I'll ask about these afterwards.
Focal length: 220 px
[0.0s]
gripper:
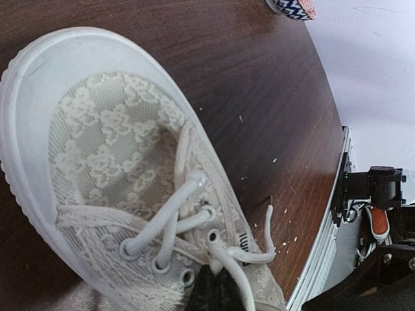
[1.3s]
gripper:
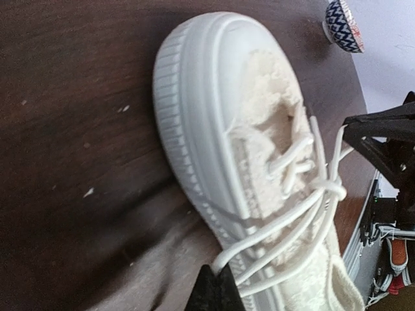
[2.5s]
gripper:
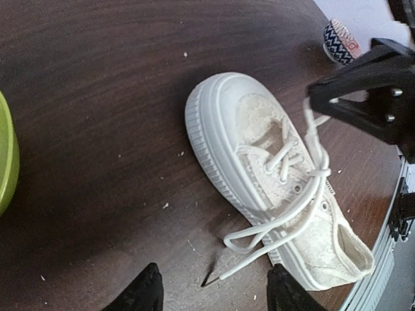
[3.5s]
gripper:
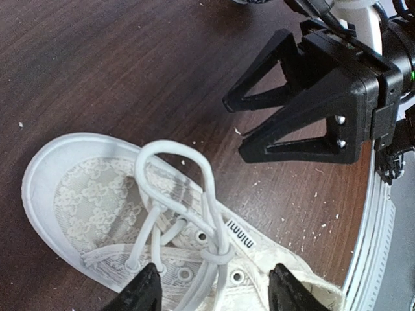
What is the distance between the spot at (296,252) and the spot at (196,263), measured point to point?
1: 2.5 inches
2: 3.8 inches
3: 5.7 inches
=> 3: 5.7 inches
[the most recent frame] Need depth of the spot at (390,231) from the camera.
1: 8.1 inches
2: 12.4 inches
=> 2: 12.4 inches
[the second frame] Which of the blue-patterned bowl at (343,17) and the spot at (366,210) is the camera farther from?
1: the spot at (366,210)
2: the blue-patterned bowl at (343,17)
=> 1: the spot at (366,210)
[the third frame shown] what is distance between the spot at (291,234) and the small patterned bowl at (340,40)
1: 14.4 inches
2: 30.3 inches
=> 1: 14.4 inches
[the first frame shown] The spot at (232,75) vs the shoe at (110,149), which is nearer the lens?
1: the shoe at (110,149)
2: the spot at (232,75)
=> 1: the shoe at (110,149)
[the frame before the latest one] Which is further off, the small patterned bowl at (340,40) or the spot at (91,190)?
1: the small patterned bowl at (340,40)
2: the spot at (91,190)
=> 1: the small patterned bowl at (340,40)
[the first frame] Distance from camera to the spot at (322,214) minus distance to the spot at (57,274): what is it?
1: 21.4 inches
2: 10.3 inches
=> 2: 10.3 inches
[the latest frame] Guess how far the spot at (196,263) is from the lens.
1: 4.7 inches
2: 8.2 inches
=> 1: 4.7 inches
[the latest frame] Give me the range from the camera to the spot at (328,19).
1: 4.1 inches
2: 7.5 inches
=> 1: 4.1 inches
